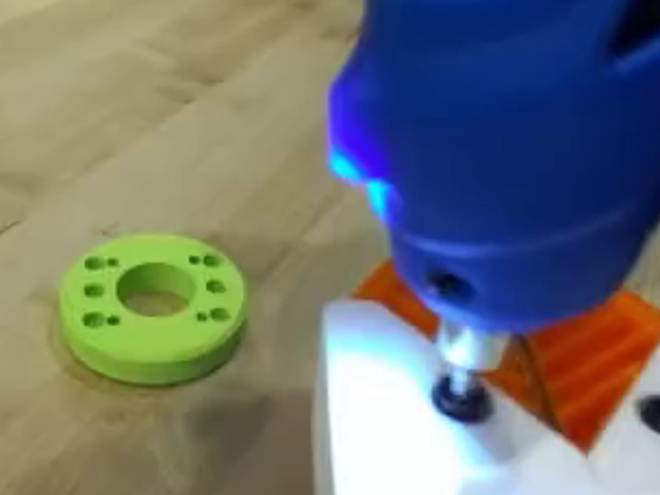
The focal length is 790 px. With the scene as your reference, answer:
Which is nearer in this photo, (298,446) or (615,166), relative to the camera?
(615,166)

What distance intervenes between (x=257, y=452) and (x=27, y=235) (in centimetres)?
18.4

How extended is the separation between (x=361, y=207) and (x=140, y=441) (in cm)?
21.4

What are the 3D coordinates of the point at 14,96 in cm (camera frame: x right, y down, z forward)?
(-21.9, -10.5, 53.3)

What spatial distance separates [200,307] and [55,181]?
6.10 inches

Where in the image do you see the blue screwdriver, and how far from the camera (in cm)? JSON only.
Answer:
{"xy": [552, 44], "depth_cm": 8.1}

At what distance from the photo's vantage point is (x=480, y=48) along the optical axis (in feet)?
0.276

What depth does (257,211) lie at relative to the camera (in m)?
0.470

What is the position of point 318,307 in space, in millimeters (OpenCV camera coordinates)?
(-6, 31, 412)

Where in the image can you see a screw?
(461, 396)

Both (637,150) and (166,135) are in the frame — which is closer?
(637,150)

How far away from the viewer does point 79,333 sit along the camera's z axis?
1.143 ft

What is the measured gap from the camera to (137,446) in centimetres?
33.1

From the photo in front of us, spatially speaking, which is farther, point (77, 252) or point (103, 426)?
point (77, 252)

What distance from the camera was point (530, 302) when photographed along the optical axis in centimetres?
10.7

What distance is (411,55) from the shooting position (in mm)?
89

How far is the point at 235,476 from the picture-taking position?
0.327 meters

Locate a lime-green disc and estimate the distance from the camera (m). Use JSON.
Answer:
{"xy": [150, 309], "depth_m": 0.386}

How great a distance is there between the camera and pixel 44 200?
44.9cm
